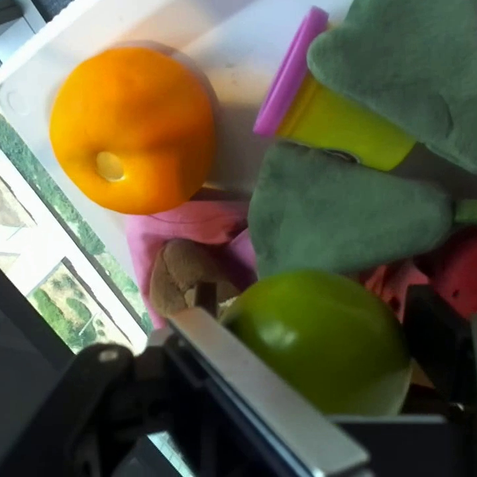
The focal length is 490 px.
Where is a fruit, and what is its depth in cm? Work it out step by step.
Location: (132, 113)
Endpoints: (132, 47), (132, 213)
Apparent size = 213 − 47 = 166 px
Actual size ≈ 7.5 cm
Distance from the camera = focal length × actual size ÷ apparent size = 490 × 7.5 ÷ 166 = 22.1 cm
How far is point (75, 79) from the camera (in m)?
0.211
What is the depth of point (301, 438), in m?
0.078
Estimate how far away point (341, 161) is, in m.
0.192
